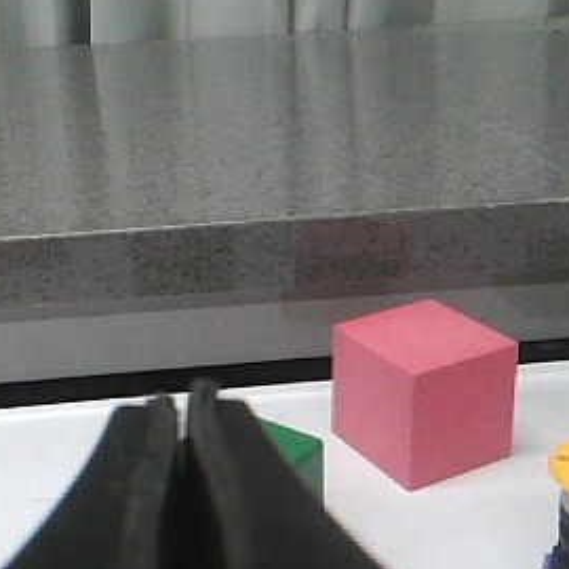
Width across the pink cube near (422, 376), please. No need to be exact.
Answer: To fit around the pink cube near (422, 376), the fingers should spread 8cm.
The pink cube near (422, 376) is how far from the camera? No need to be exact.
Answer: The range from the camera to the pink cube near (422, 376) is 45cm.
